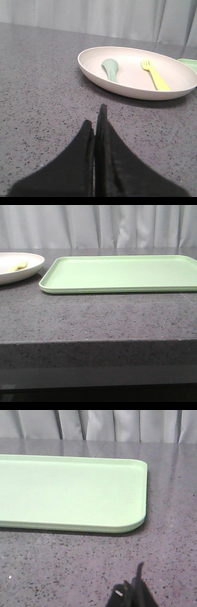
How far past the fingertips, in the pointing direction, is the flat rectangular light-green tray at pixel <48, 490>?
29.2 cm
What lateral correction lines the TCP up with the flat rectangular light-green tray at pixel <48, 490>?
left 12.1 cm
